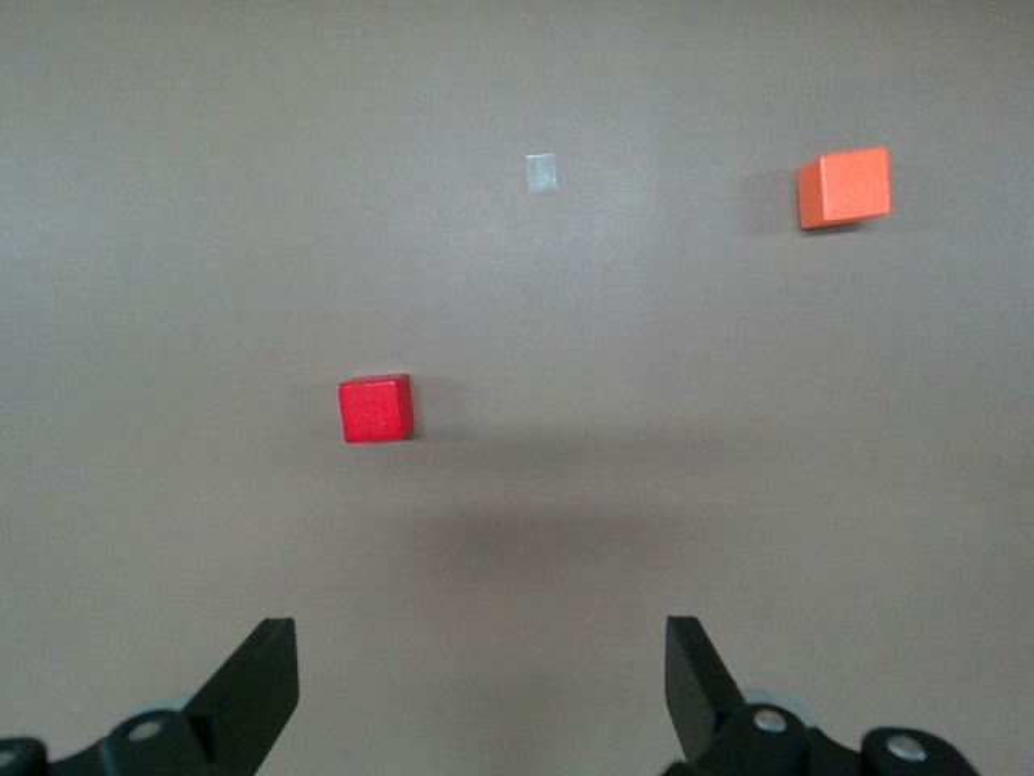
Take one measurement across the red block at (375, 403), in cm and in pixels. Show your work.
True span ≈ 5.1 cm
Edge pixels: (373, 377), (379, 440)
Apparent span = √((379 - 373)² + (440 - 377)²) = 63 px
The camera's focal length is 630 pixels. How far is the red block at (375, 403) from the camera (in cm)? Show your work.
Distance from the camera = focal length × true span / apparent span = 630 × 5.1 / 63 = 51.0 cm
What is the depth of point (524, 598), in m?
0.57
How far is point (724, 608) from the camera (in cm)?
56.2
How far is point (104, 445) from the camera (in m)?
0.57
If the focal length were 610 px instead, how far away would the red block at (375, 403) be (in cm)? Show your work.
Distance from the camera = focal length × true span / apparent span = 610 × 5.1 / 63 = 49.4 cm
